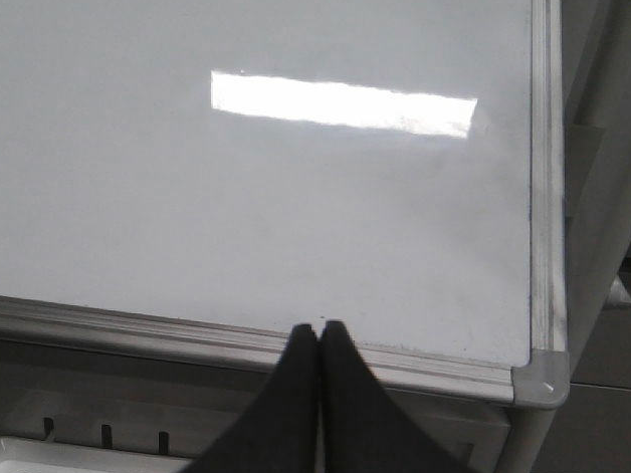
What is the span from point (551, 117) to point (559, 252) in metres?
0.085

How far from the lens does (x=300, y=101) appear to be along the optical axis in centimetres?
30.3

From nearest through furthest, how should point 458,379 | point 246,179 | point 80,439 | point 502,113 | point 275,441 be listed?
point 275,441, point 458,379, point 246,179, point 502,113, point 80,439

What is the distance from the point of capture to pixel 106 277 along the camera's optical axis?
0.270 metres

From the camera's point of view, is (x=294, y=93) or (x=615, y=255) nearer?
(x=615, y=255)

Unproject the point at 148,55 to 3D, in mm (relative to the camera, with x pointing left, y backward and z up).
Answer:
(103, -304, 112)

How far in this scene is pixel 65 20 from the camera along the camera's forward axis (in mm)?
306

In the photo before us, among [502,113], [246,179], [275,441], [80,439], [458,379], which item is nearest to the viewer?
[275,441]

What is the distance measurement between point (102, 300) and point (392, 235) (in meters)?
0.163

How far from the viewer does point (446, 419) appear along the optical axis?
279mm

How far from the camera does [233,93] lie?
301 millimetres

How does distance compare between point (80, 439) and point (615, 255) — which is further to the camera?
point (80, 439)

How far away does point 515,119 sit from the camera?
308mm

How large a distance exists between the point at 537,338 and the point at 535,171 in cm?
9.9

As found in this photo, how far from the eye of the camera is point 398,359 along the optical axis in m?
0.264

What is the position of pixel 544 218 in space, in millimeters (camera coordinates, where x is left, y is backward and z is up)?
(-134, -289, 11)

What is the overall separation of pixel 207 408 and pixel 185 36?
233mm

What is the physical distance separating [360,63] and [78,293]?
21.4 centimetres

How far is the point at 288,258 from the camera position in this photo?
0.278m

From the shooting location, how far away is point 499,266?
283 millimetres

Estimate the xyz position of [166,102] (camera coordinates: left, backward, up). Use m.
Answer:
(0.090, -0.297, 0.081)

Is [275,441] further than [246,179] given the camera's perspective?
No
